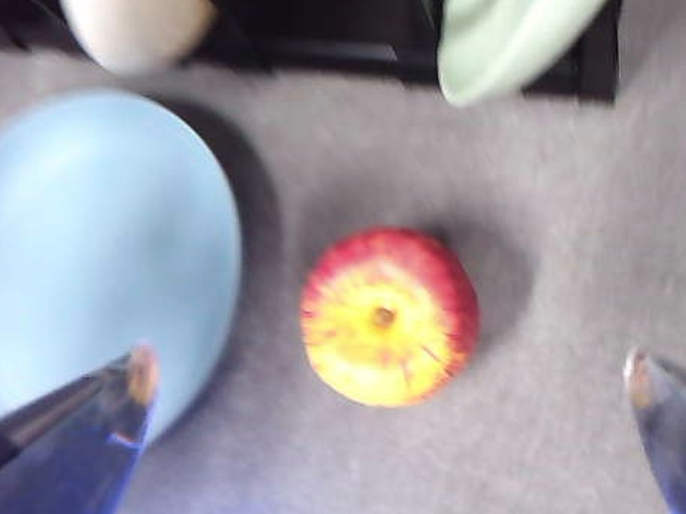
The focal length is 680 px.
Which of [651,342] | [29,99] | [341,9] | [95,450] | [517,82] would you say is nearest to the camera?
[95,450]

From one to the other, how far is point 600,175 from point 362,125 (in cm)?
11.9

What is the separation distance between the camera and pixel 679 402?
0.088m

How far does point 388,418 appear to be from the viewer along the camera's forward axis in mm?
310

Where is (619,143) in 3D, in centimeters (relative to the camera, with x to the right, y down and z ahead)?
(12.2, -5.0, 29.3)

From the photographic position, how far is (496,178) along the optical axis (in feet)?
1.021

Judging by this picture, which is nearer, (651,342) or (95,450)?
(95,450)

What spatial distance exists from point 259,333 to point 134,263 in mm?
83

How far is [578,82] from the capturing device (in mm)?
289

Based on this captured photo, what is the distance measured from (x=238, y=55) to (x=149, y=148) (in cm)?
6.9

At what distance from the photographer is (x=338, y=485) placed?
31.3cm

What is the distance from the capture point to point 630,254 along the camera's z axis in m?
0.282

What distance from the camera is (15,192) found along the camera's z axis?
40.6 centimetres

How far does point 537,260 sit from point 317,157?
12.4 centimetres

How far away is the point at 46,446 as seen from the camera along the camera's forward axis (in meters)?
0.078

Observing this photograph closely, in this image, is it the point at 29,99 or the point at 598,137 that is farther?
the point at 29,99

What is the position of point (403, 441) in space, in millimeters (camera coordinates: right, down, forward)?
(27, 82, 305)

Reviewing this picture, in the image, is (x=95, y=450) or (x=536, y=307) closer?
(x=95, y=450)

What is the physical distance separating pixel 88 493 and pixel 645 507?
68 millimetres

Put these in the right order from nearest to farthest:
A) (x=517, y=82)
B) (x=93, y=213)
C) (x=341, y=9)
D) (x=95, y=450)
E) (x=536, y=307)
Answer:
(x=95, y=450), (x=517, y=82), (x=536, y=307), (x=341, y=9), (x=93, y=213)

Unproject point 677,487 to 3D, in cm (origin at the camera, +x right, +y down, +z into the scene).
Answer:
(4.1, 2.8, 8.2)

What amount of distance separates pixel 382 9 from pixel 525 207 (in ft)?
0.424

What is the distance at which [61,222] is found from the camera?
0.397 metres
